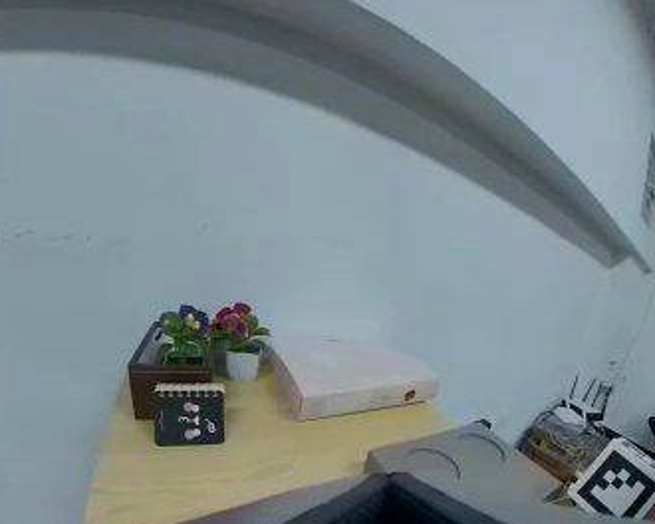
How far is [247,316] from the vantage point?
1.904 ft

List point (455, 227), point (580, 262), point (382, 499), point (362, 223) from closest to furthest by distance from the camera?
point (382, 499) < point (362, 223) < point (455, 227) < point (580, 262)

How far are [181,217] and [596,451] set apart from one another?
2.213 meters

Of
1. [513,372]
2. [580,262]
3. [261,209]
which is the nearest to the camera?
[261,209]

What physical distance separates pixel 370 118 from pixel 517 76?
0.413 meters

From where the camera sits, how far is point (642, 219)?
122.8 centimetres

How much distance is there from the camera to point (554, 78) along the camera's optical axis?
0.726m

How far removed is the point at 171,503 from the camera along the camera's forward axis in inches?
10.57

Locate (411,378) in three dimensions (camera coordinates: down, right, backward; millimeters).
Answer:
(236, 170, -563)

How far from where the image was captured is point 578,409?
1246 mm

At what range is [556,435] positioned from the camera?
44.49 inches

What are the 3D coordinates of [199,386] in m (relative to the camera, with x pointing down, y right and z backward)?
(0.173, -0.194, -0.409)

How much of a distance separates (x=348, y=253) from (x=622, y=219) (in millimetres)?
1431

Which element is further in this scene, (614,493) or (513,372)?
(513,372)

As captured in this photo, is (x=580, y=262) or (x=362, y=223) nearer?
(x=362, y=223)

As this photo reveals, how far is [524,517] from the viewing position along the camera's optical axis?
0.164 ft

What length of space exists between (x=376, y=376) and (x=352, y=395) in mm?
84

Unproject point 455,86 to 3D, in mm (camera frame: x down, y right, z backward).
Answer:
(-441, 287, -663)

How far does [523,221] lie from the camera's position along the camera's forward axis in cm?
99.0

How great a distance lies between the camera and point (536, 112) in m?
0.708

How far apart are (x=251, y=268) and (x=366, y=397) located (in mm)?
361

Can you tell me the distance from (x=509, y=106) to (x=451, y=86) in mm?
158

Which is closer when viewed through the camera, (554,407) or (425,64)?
(425,64)
